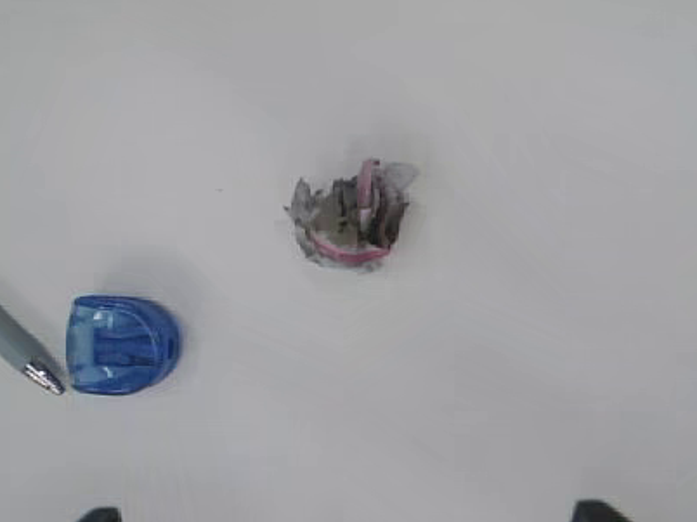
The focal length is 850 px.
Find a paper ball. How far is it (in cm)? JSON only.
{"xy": [352, 215], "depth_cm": 28.5}
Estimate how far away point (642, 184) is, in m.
0.30
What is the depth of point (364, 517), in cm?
32.4
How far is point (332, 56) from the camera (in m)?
0.31
